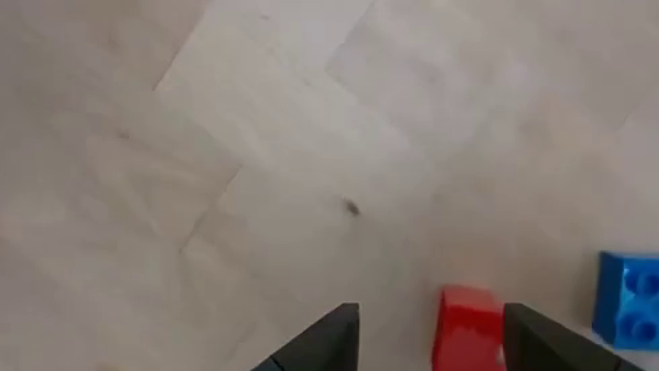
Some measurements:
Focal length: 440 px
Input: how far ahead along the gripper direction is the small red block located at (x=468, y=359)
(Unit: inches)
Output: Along the tool axis, the small red block located at (x=468, y=359) sits beyond the tool tip by 1.1 inches.
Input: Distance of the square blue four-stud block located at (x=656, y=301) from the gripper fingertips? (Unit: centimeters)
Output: Measured from the fingertips, the square blue four-stud block located at (x=656, y=301) is 8.3 centimeters away.
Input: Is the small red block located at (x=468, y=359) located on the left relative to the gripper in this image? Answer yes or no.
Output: no
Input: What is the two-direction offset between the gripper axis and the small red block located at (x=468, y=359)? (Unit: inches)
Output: The sideways and vertical offset from the gripper's axis to the small red block located at (x=468, y=359) is 0.6 inches right and 1.3 inches down.
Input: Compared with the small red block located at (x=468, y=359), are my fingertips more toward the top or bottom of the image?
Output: The fingertips are nearer the top of the image than the small red block located at (x=468, y=359).
